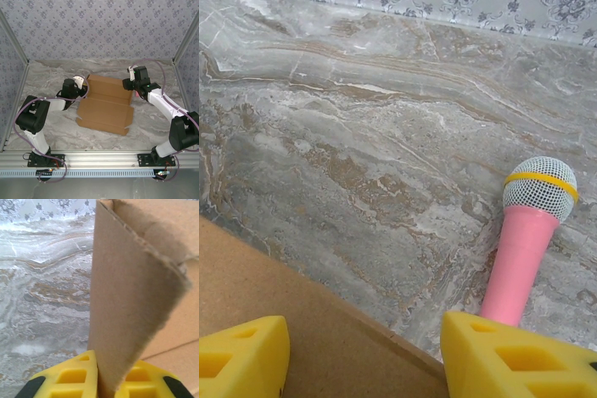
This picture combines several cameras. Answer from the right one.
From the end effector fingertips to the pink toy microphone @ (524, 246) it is 18.2 centimeters.
